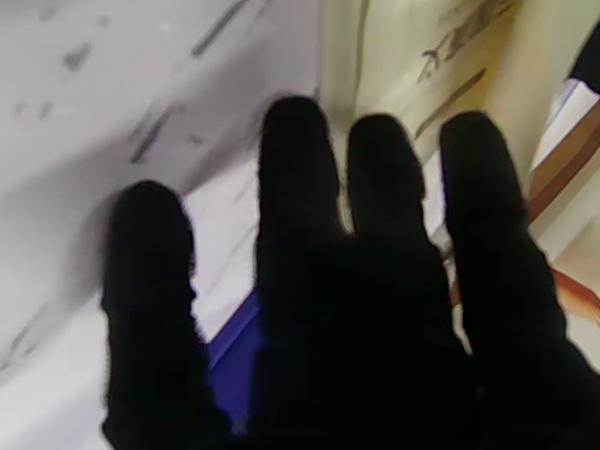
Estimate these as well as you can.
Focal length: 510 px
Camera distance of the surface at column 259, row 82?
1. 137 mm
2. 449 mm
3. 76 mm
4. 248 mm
1.
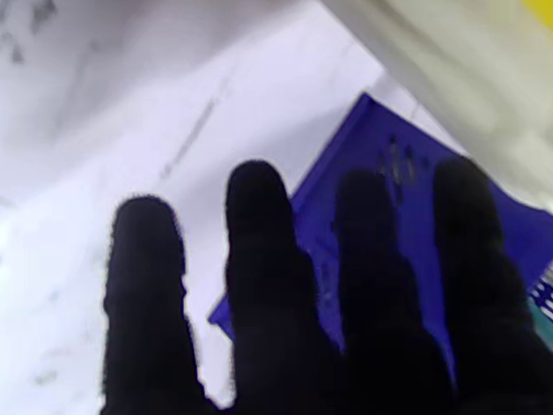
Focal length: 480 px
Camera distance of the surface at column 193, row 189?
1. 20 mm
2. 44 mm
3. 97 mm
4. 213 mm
4.
